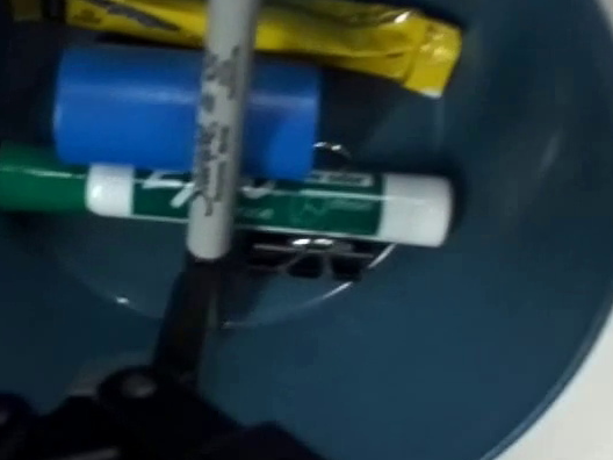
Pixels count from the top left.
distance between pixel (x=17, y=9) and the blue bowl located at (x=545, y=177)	12.9 centimetres.
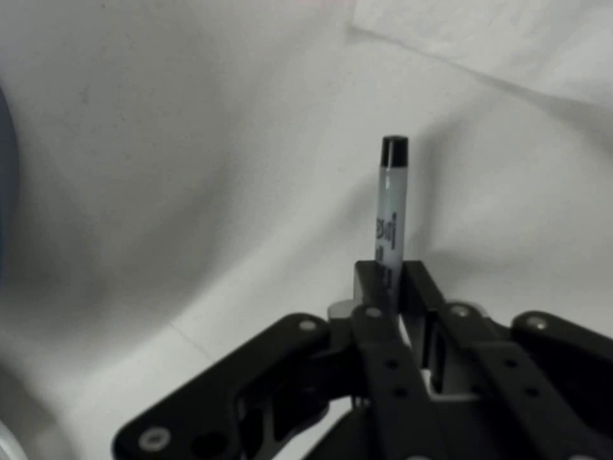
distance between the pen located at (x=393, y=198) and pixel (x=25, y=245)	14.1 centimetres.
